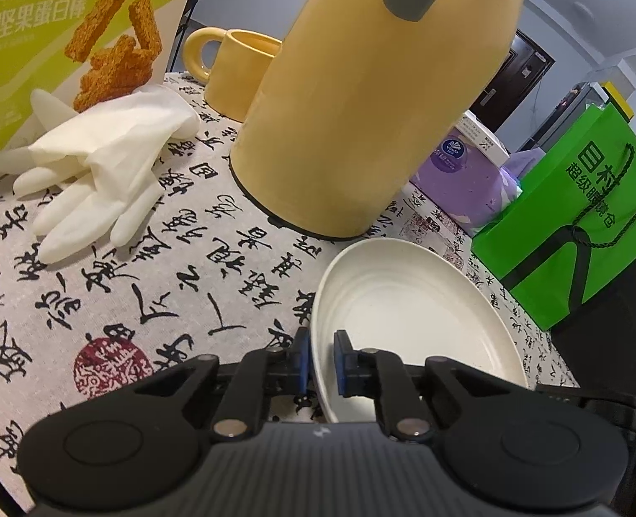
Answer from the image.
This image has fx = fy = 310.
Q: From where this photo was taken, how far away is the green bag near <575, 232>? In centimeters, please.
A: 29.3
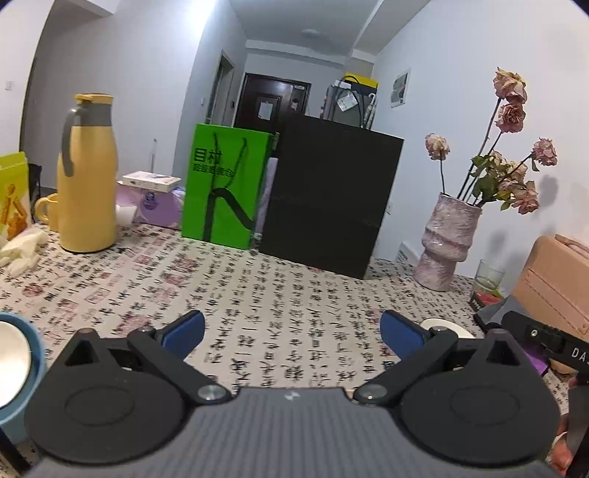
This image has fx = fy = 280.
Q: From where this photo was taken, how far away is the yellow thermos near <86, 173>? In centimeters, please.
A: 40.6
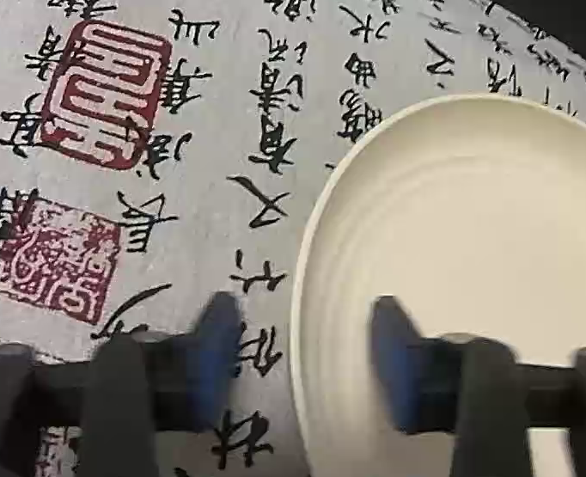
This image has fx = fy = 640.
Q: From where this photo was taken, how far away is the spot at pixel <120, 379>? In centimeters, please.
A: 8.9
